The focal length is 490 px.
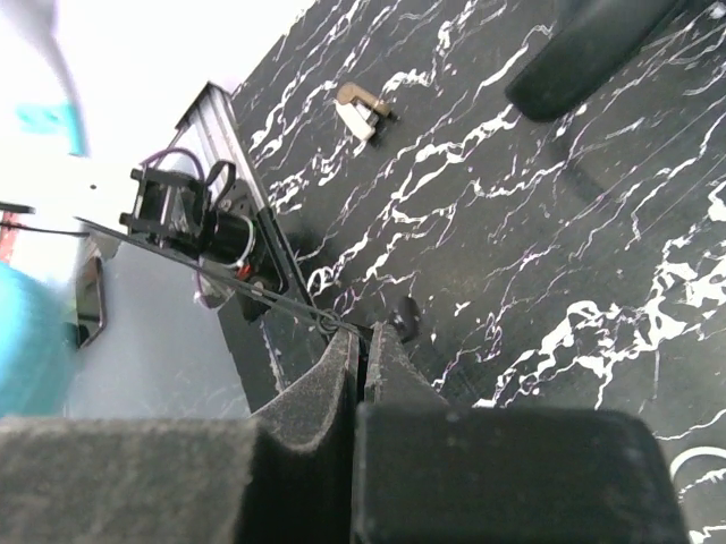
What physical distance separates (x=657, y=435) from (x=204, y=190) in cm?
45.9

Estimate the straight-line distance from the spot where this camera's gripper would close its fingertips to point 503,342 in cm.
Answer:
25.0

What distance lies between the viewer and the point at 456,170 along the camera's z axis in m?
0.444

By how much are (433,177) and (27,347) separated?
14.00 inches

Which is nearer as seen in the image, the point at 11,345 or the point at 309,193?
the point at 11,345

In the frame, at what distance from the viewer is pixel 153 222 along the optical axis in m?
0.490

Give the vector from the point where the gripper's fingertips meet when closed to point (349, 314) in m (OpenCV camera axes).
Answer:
(-0.014, 0.022, 0.331)

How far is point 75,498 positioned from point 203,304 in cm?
64.3

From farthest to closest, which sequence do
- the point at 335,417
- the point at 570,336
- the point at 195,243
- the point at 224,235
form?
the point at 224,235 → the point at 195,243 → the point at 570,336 → the point at 335,417

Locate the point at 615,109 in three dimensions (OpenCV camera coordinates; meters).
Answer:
(0.193, -0.124, 0.363)

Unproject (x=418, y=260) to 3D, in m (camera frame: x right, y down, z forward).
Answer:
(0.050, -0.011, 0.445)

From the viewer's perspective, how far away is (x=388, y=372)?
103 mm

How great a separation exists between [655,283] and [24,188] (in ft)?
1.684

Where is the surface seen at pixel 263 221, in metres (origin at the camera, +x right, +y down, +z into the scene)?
(-0.119, -0.061, 0.607)

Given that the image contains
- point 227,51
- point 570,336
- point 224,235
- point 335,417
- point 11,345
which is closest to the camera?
point 335,417

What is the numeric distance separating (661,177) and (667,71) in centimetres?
8.4

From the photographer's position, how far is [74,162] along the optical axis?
465mm

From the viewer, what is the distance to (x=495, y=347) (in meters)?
0.376

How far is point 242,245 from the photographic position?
0.581 metres

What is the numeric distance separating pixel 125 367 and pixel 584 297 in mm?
653

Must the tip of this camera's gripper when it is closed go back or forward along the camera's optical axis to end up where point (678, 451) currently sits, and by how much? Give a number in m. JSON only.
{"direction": "forward", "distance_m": 0.133}

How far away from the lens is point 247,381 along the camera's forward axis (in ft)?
1.801

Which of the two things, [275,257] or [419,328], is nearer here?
[419,328]

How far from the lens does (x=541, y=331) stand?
35.6 centimetres

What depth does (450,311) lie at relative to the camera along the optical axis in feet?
1.342

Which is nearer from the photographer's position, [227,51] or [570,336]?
[570,336]

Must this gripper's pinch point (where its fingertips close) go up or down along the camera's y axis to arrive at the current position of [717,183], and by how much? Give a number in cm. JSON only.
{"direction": "up", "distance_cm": 7.8}
